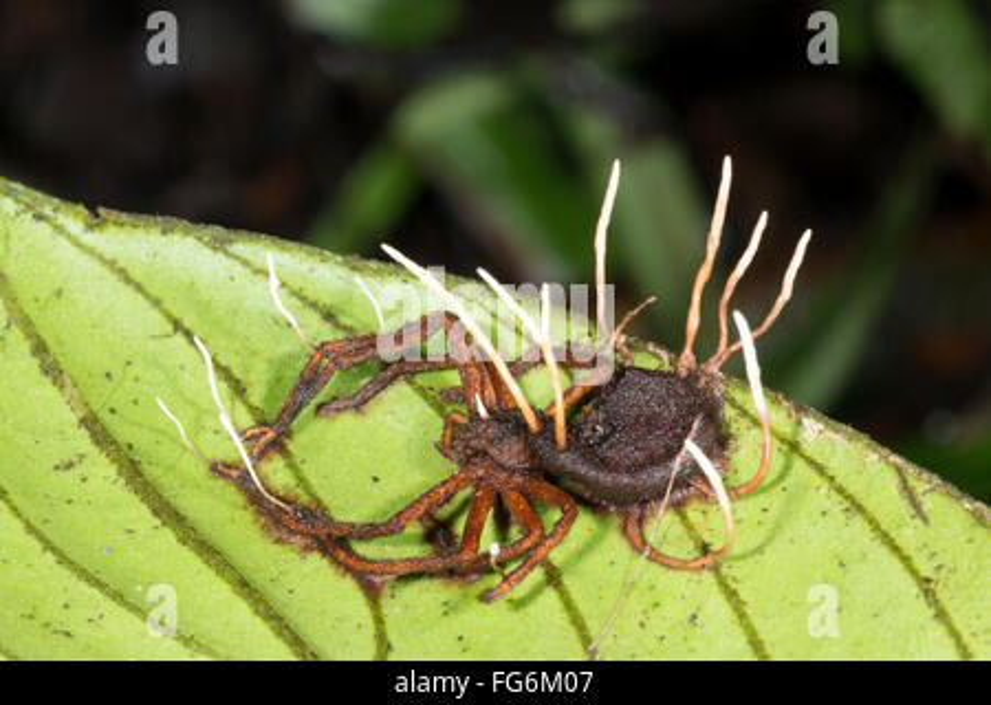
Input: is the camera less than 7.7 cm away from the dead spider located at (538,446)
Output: No.
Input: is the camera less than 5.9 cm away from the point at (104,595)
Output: No.
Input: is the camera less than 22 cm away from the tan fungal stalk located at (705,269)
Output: Yes.
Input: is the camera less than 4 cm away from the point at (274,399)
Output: No.
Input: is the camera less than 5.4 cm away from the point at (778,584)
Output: No.
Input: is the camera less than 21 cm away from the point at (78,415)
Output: Yes.
